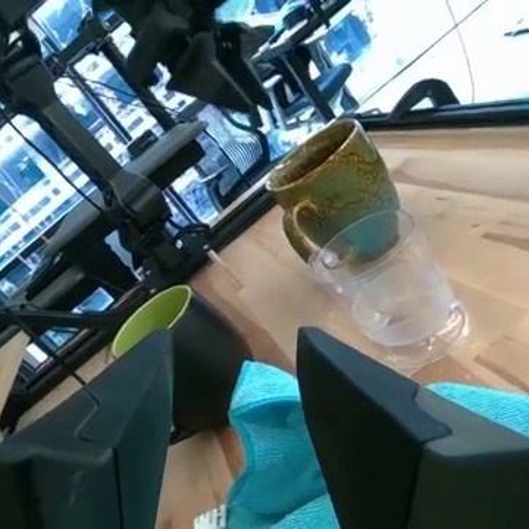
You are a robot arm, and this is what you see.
1. Is the cup less than 100 mm wide from edge to edge? Write 1 for yes and 0 for no.
1
2. Answer up or down. In the frame, which way is the blue cloth at (279, 500) from the handle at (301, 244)?
down
3. Along the camera's depth axis, is the handle farther or closer than the blue cloth at (279, 500)?
farther
4. Relative to the cup, is the blue cloth at (279, 500) on the left or the right in the image?
left
5. In the camera view, which way is the green-lined dark mug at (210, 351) from the handle: left or right?
left
